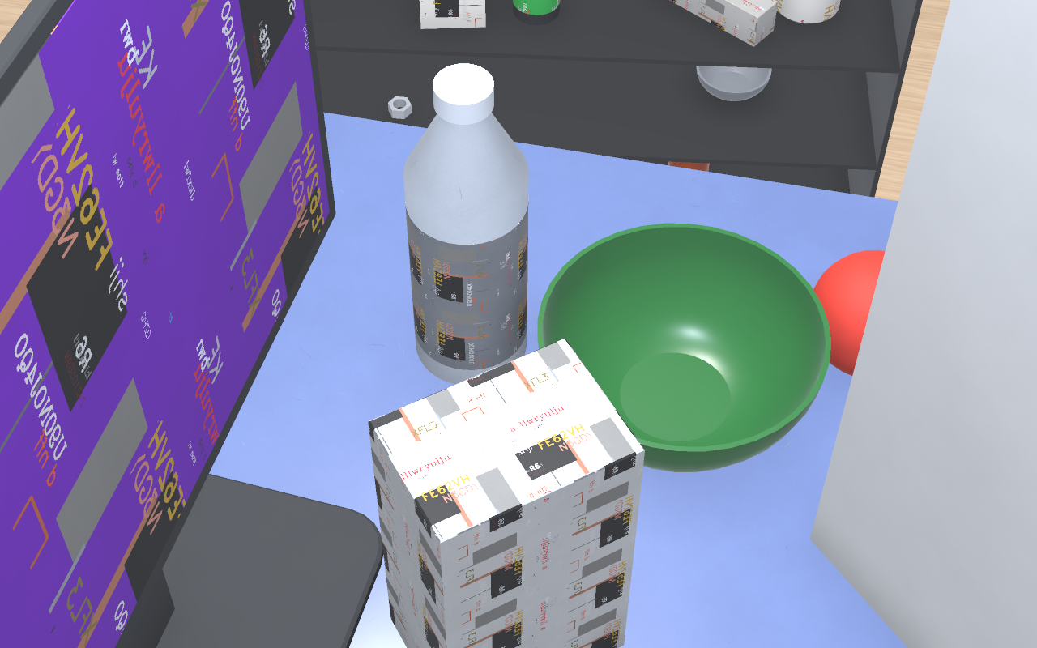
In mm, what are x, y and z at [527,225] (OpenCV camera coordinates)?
(5, -52, 878)

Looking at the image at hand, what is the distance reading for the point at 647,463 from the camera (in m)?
0.86

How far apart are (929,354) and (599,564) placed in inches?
7.01

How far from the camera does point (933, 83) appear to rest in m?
0.63

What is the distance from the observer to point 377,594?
859 millimetres

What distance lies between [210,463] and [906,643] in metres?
0.36

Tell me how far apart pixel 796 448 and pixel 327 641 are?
280 millimetres

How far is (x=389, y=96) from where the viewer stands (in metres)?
2.09

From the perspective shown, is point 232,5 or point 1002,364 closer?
point 1002,364

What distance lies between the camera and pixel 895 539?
803mm

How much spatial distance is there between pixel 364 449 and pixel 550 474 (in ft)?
0.79

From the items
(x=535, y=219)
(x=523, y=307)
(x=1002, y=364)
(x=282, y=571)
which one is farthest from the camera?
(x=535, y=219)

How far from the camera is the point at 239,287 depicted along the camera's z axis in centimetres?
80.1

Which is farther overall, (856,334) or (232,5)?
(856,334)

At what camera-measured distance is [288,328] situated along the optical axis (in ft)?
3.19

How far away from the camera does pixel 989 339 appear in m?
0.67

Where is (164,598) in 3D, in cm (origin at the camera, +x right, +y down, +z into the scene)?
(-17.6, 13.7, 82.4)

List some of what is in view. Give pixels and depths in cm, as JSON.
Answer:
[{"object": "box", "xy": [509, 509], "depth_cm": 68.6}]
